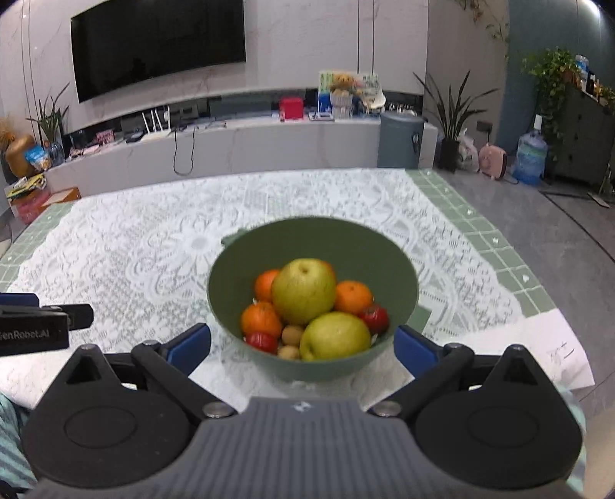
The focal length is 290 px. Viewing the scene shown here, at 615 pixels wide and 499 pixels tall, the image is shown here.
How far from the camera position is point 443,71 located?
5.017 ft

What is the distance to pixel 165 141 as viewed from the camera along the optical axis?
4.915 ft

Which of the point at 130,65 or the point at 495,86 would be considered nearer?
the point at 130,65

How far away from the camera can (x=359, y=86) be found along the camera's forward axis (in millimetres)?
1585

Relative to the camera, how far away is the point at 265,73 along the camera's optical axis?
154.1 centimetres

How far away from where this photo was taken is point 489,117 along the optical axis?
178.2cm

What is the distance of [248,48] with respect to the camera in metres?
1.418

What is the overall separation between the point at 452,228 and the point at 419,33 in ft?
5.982

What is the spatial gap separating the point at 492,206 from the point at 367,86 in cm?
108.1

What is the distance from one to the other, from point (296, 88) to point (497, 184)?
5.134ft

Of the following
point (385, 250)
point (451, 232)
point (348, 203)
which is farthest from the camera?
point (348, 203)

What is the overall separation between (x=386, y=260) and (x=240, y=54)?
1679 mm

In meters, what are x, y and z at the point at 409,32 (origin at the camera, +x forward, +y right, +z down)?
(1.380, 0.708, -1.515)

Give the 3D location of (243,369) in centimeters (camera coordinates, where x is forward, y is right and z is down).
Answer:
(27.6, -6.1, 11.4)

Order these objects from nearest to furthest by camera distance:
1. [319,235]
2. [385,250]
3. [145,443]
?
[145,443] → [385,250] → [319,235]

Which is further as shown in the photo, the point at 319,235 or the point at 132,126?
the point at 132,126

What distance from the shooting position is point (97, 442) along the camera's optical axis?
0.122 feet

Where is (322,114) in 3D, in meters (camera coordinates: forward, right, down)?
(1.663, 0.121, -0.910)

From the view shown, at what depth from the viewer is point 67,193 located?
1.484 m

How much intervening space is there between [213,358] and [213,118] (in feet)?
6.118

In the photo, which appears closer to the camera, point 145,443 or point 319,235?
point 145,443

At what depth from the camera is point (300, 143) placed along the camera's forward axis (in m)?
1.614

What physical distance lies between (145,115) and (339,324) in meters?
1.967
